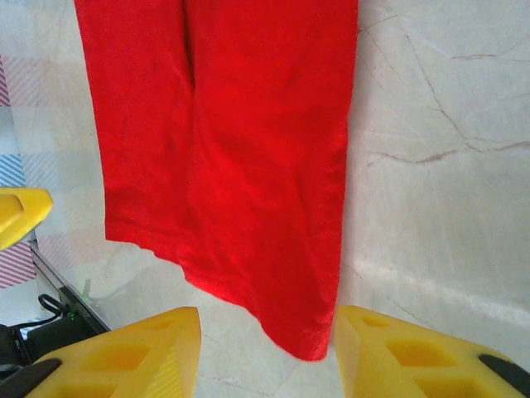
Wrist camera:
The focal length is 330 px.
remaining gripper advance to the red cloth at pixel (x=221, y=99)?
Roughly 95 millimetres.
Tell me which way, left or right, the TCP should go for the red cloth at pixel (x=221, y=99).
Left.
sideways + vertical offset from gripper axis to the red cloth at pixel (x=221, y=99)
21 millimetres to the left, 47 millimetres up.
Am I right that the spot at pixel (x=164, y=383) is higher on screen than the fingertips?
No.
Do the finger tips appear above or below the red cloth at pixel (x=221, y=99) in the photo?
Below.
